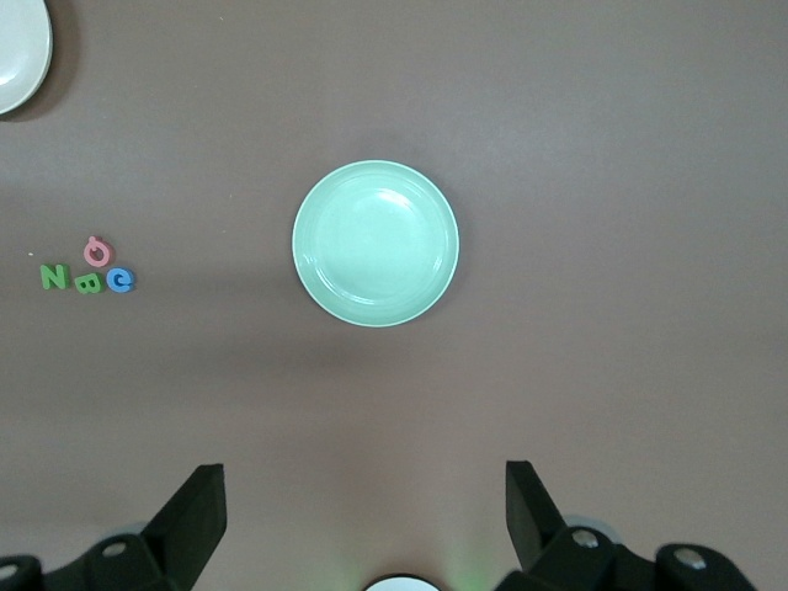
Prompt: The mint plate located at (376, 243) - up or down from the gripper's centerline in the wrist image?
Response: up

Prompt: how far till the fingertips are even with the mint plate
In millimeters, please. Number only.
Response: 435

